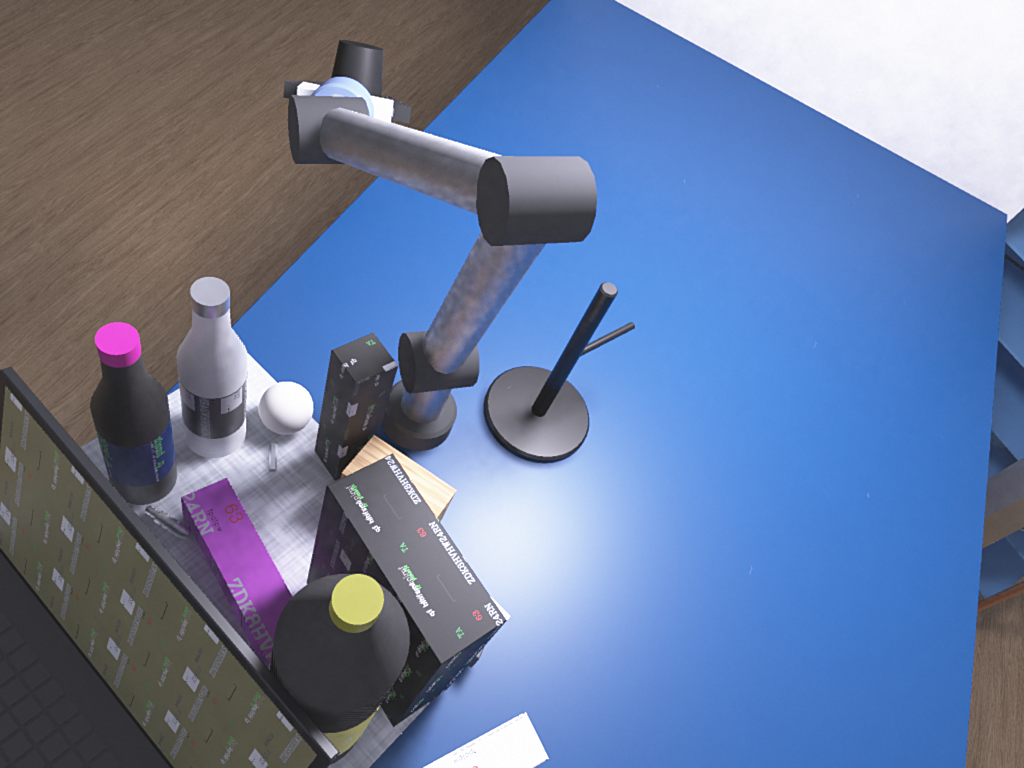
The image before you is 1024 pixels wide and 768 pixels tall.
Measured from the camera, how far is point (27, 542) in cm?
66.1

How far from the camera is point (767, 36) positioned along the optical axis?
1477 millimetres

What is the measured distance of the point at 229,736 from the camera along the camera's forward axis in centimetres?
56.9

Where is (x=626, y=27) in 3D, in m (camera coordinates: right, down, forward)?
(0.213, -0.663, 1.506)

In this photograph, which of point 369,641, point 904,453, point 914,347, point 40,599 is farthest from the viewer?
point 914,347

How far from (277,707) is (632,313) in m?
0.731

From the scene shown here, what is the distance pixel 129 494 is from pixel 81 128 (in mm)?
1746

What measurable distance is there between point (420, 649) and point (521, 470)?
13.99 inches

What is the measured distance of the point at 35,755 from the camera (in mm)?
634

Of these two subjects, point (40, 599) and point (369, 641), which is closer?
point (369, 641)

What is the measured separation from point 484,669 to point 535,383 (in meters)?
0.340

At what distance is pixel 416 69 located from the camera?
104.17 inches

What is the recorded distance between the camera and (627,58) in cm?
144.9

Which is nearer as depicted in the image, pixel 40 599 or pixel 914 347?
pixel 40 599

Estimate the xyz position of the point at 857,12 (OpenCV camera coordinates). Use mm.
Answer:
(592, -637, 1388)

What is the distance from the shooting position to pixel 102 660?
25.86 inches

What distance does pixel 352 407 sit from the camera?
0.728 meters
